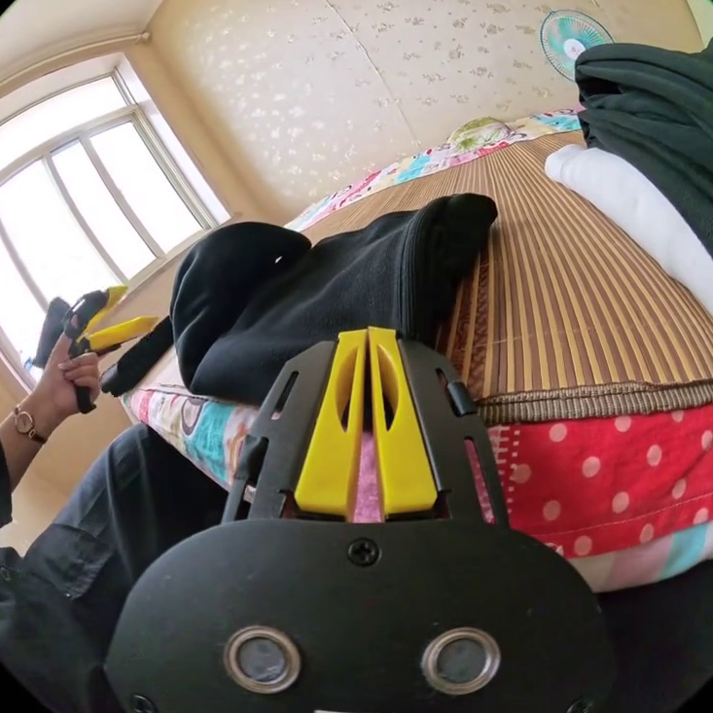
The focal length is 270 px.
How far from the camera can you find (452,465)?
0.218 feet

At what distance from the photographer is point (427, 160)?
0.97 m

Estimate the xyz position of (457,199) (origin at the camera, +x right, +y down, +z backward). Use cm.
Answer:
(9.2, -14.2, -21.2)

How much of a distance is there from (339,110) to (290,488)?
1.85 m

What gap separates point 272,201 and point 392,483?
7.560 feet

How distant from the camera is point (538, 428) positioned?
94 millimetres

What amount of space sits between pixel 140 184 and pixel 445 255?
233.9cm

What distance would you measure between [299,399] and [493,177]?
0.54m

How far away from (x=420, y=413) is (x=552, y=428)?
0.201ft

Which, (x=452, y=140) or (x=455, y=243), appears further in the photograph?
(x=452, y=140)

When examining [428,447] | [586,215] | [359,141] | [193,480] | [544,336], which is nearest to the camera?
[428,447]

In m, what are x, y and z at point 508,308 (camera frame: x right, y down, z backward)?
(0.094, -0.029, -0.151)

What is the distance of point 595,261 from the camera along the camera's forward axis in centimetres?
13.4

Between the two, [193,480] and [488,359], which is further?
[193,480]

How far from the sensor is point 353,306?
0.18m

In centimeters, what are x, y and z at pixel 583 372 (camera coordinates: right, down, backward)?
(10.0, 0.8, -9.5)

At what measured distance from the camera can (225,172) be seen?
1686 mm

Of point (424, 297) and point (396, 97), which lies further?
point (396, 97)

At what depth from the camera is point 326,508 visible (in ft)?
0.20

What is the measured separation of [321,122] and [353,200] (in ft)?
2.98

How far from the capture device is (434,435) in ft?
0.24

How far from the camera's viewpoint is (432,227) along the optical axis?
0.18 m

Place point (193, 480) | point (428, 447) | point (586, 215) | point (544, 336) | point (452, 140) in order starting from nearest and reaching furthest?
point (428, 447) < point (544, 336) < point (586, 215) < point (193, 480) < point (452, 140)
